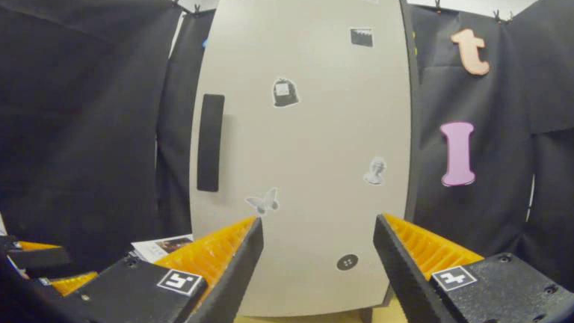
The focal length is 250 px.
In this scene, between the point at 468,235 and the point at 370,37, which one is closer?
the point at 370,37

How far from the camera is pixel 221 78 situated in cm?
32.9

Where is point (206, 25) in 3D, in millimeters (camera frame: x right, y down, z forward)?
(-443, -771, 1011)

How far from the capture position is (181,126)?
100.4 centimetres

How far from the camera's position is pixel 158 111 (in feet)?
3.362

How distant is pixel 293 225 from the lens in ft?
1.181

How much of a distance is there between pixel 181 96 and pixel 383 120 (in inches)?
37.62

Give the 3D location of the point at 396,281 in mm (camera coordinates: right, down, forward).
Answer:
(53, 74, 101)

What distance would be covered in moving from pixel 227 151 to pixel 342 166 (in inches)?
6.89

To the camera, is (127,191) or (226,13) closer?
(226,13)

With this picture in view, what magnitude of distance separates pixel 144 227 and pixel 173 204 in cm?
20.1

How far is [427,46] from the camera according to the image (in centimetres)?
84.3

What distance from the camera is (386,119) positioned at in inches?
14.60

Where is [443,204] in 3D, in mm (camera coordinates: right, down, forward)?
(651, 235, 854)

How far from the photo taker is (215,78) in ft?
1.074

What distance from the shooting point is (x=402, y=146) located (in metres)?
0.379

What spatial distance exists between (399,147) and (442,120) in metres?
0.675

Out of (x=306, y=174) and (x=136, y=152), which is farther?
(x=136, y=152)

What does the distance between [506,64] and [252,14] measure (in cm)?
117.6

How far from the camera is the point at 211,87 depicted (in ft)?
1.074

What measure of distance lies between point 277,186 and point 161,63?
1.029m
